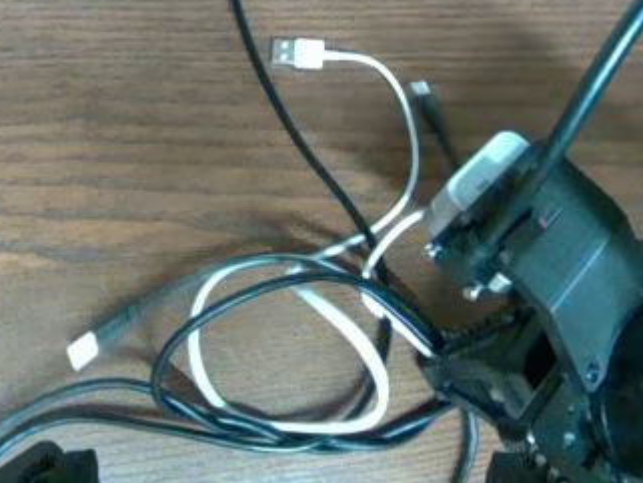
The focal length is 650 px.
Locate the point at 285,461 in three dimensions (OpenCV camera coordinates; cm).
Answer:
(-1.7, 10.0, 29.3)

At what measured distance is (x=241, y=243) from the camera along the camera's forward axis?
0.310 meters

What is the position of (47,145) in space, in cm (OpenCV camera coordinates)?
(-12.9, -4.5, 30.1)

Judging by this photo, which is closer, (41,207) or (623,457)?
(623,457)

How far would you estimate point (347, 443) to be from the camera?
298 millimetres

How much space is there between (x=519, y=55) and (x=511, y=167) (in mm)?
177

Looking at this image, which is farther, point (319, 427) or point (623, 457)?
point (319, 427)

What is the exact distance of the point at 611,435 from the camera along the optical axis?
203 mm

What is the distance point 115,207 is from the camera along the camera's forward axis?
0.301 m

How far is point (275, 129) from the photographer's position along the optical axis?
32.6 cm

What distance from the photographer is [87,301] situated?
0.951ft

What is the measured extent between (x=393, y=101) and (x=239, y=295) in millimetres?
131

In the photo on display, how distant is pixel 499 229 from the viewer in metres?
0.201

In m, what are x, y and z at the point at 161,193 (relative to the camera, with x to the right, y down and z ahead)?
(-0.077, -0.023, 0.307)

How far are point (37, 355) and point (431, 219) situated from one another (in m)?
0.182

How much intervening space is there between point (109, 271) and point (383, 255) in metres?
0.131

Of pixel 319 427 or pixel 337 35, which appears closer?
pixel 319 427

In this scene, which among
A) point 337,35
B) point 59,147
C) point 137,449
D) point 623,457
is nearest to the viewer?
point 623,457

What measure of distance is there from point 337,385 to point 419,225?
9.0 cm

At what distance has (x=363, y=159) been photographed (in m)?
0.332

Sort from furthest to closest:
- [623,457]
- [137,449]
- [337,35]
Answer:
1. [337,35]
2. [137,449]
3. [623,457]

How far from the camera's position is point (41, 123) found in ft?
0.993
